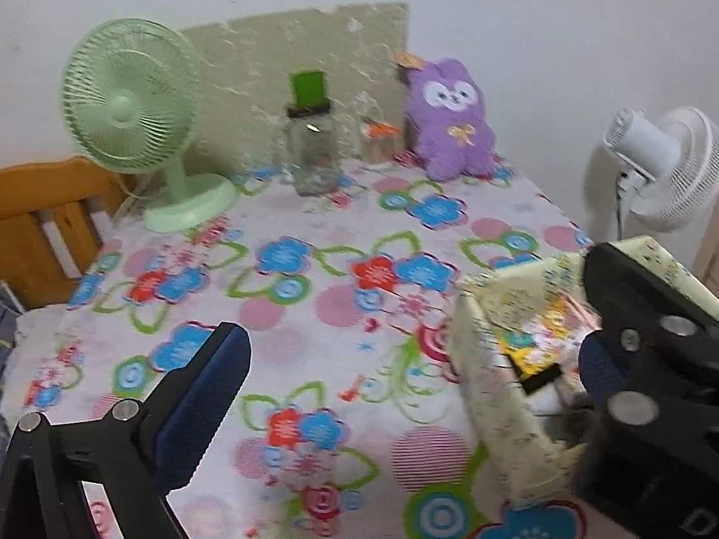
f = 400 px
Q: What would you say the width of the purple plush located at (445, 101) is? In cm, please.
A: approx. 11.7 cm
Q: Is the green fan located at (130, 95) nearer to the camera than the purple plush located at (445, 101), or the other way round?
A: the green fan
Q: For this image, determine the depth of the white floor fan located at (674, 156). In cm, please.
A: approx. 69.7 cm
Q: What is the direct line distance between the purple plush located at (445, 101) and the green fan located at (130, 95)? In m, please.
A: approx. 0.478 m
